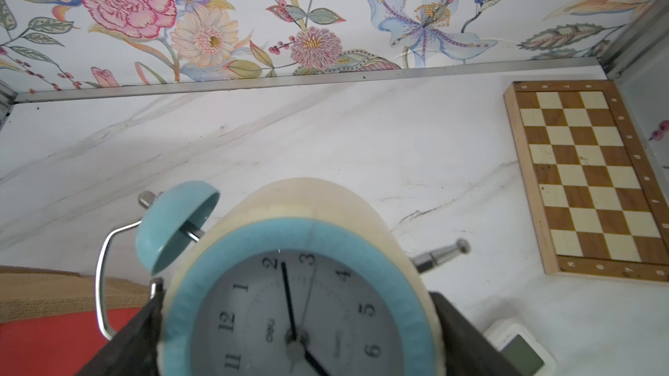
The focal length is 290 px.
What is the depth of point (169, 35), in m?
0.49
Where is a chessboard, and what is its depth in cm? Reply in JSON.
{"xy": [606, 228], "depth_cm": 31.9}
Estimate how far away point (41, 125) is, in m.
0.58
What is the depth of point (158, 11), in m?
0.46
